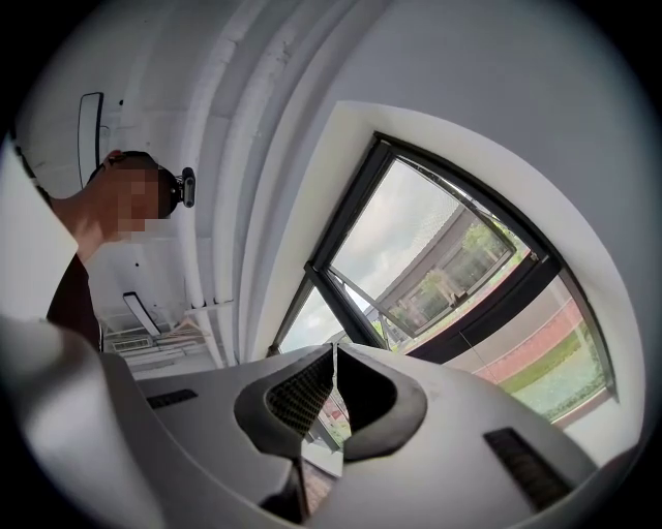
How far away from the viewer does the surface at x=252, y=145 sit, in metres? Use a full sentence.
The surface at x=252, y=145 is at a depth of 0.586 metres.
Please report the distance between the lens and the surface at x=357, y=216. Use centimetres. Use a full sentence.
Seen from the camera, the surface at x=357, y=216 lies at a depth of 82.2 centimetres.
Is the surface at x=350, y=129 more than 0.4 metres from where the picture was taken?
Yes.
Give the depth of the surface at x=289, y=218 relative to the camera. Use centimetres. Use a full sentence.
Relative to the camera, the surface at x=289, y=218 sits at a depth of 72.2 centimetres.
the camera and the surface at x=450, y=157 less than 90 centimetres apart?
Yes.
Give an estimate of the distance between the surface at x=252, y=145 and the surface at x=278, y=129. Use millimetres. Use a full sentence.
Measured point to point, the surface at x=252, y=145 and the surface at x=278, y=129 are 143 millimetres apart.
